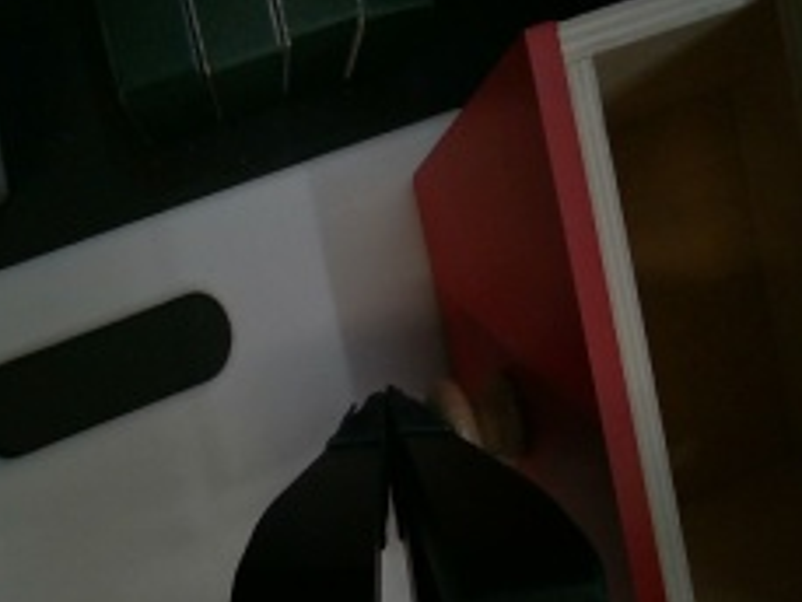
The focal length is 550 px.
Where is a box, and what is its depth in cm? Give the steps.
Position in the image: (141, 1)
Opposite edges: (102, 32), (186, 10)
Apparent span = √((186 − 102)² + (32 − 10)²) = 87 px
Physical span ≈ 2.3 cm
Distance = focal length × physical span / apparent span = 550 × 2.3 / 87 = 14.5 cm
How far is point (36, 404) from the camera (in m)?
0.175
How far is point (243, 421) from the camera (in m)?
0.187
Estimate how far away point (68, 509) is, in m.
0.177
